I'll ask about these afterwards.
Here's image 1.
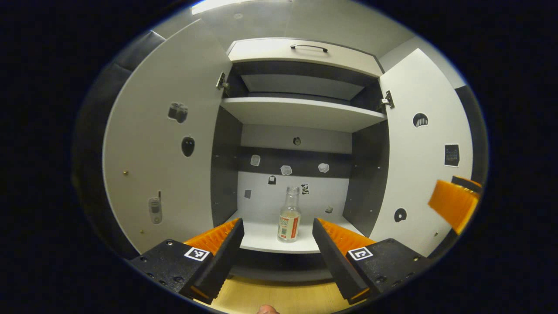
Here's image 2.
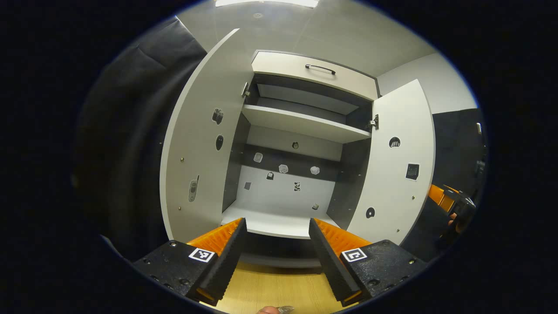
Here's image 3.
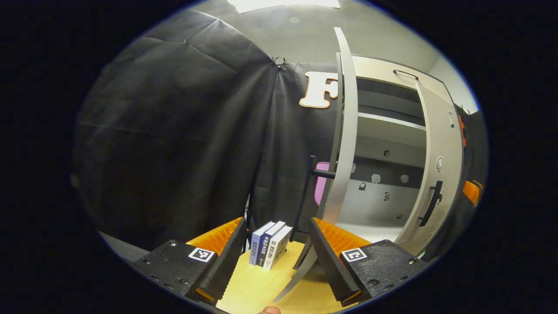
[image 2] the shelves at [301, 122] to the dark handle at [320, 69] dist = 0.256 metres
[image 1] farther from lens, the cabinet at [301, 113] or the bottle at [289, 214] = the cabinet
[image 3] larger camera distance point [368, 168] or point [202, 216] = point [368, 168]
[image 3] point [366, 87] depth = 0.376 metres
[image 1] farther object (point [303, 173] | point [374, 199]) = point [303, 173]
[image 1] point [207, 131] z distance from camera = 0.271 metres
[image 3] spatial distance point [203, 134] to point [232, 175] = 0.235 metres
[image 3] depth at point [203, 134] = 0.434 metres
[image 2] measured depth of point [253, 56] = 0.392 metres
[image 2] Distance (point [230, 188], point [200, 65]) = 0.481 metres
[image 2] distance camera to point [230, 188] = 0.517 metres
